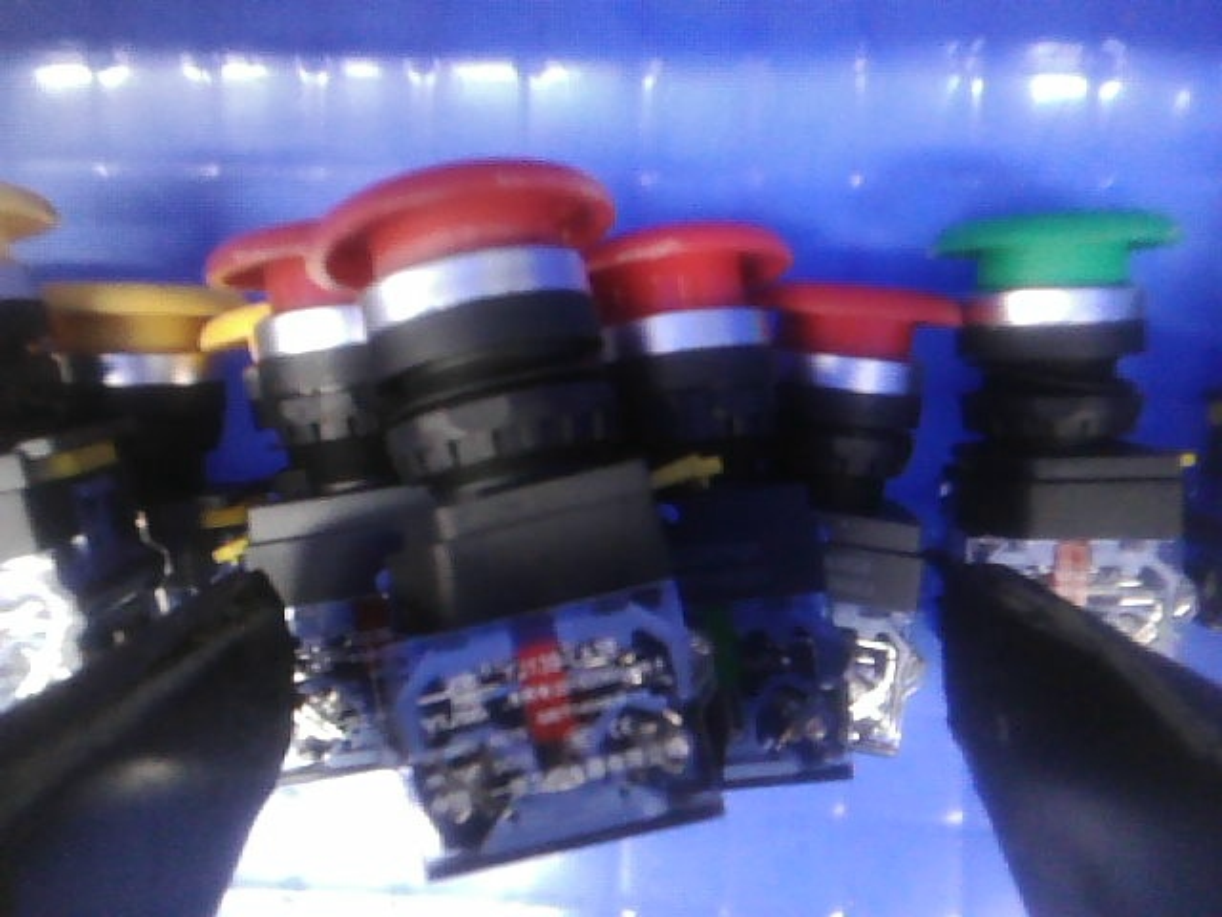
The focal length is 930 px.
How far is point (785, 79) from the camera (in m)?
0.18
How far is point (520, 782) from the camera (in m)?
0.10
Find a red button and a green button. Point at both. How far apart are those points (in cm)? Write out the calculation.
Red button: pixel (676, 266), depth ≈ 13.1 cm
Green button: pixel (1045, 249), depth ≈ 15.2 cm
Offset in the image plane ≈ 6.1 cm
Depth offset = 15.2 - 13.1 = 2.1 cm
Straight-line distance = √(offset in the image plane² + depth offset²) = √(6.1² + 2.1²) = 6.5 cm
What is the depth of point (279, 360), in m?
0.13
